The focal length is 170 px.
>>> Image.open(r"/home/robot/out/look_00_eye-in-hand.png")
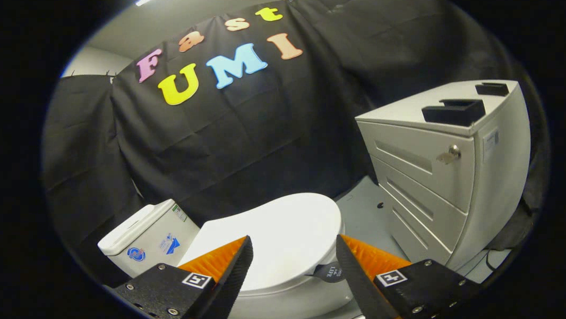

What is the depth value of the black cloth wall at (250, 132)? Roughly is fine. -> Estimated at 104 centimetres.
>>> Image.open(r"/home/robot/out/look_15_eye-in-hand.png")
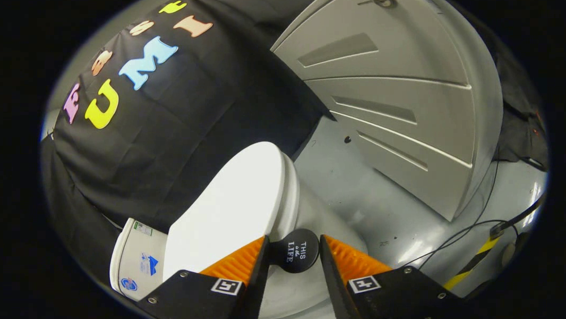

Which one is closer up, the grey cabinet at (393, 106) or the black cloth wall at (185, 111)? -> I'd say the grey cabinet.
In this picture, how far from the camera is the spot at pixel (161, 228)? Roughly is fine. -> Its depth is about 83 centimetres.
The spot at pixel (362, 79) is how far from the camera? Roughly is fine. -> About 21 centimetres from the camera.
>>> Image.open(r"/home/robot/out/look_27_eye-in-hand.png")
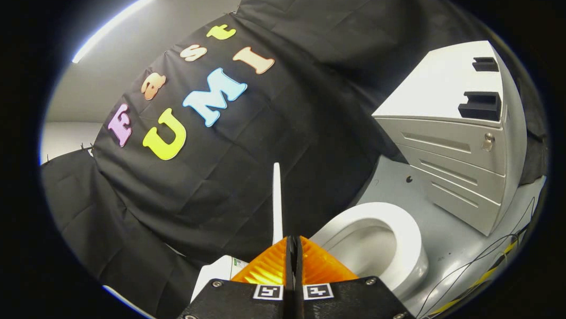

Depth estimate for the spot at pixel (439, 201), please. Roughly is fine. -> It's roughly 43 centimetres from the lens.
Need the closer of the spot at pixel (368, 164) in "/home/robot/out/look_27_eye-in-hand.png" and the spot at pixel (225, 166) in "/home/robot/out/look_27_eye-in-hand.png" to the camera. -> The nearer one is the spot at pixel (225, 166) in "/home/robot/out/look_27_eye-in-hand.png".
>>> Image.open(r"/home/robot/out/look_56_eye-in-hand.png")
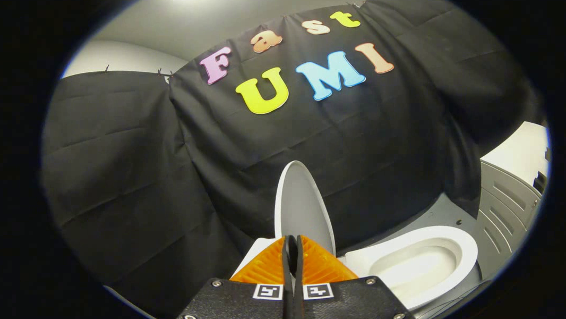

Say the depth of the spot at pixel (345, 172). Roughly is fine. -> Approximately 95 centimetres.
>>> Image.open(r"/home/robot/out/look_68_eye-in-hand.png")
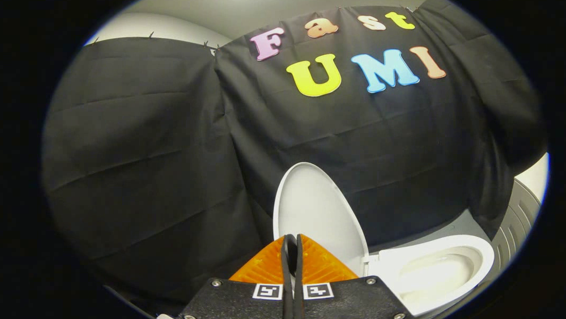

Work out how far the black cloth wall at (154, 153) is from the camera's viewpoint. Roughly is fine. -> 62 centimetres, roughly.
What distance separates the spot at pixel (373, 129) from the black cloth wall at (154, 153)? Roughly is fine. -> Best guess: 109 centimetres.
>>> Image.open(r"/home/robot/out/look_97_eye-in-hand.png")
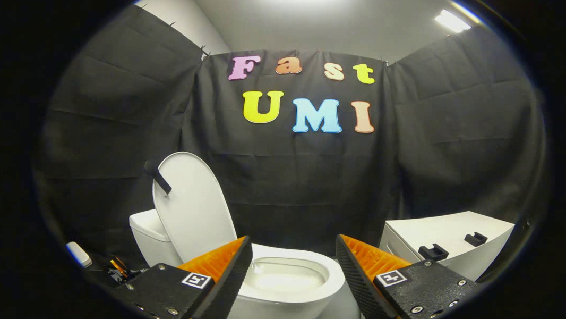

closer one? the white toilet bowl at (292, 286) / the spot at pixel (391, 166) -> The white toilet bowl at (292, 286) is closest.
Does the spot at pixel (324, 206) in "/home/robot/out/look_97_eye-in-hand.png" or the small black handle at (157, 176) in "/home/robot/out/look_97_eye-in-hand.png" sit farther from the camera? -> The spot at pixel (324, 206) in "/home/robot/out/look_97_eye-in-hand.png", by depth.
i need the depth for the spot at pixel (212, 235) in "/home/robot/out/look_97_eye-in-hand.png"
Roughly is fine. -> 50 centimetres.
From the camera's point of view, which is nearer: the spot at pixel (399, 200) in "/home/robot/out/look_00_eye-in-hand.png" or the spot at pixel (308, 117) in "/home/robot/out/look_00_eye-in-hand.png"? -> The spot at pixel (399, 200) in "/home/robot/out/look_00_eye-in-hand.png", it seems.
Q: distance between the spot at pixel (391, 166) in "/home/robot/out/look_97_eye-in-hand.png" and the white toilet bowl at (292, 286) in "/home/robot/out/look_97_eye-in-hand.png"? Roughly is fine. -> Approximately 113 centimetres.
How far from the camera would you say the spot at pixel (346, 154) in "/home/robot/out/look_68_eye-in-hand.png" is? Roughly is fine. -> About 89 centimetres.
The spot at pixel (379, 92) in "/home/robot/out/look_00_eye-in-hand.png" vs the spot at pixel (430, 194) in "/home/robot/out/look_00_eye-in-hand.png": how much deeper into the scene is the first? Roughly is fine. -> I'd say 58 centimetres.
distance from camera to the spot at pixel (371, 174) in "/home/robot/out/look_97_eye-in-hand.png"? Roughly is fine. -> About 120 centimetres.
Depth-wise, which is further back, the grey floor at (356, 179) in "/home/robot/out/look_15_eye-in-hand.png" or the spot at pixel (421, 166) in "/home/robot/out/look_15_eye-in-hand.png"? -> That's the grey floor at (356, 179) in "/home/robot/out/look_15_eye-in-hand.png".
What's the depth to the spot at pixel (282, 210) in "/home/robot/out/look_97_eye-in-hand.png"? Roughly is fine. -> About 117 centimetres from the camera.
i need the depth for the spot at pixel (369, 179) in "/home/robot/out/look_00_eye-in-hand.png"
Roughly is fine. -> 114 centimetres or so.
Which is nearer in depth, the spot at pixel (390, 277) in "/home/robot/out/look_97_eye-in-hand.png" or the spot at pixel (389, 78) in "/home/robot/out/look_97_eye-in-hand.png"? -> The spot at pixel (390, 277) in "/home/robot/out/look_97_eye-in-hand.png" is nearer.
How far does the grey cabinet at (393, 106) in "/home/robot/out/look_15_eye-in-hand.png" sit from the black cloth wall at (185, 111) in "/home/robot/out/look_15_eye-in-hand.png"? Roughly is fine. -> Straight line: 96 centimetres.
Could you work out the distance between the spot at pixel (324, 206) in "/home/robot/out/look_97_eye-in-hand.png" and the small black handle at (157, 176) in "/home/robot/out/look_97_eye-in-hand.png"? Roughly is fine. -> Just about 108 centimetres.
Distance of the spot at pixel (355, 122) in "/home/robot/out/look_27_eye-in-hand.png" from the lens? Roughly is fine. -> It's roughly 109 centimetres from the lens.
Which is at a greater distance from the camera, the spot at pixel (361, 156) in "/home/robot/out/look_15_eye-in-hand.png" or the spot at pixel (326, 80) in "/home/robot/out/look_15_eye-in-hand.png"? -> It's the spot at pixel (361, 156) in "/home/robot/out/look_15_eye-in-hand.png".
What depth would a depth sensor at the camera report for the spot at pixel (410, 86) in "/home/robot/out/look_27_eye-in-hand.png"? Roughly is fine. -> Approximately 37 centimetres.
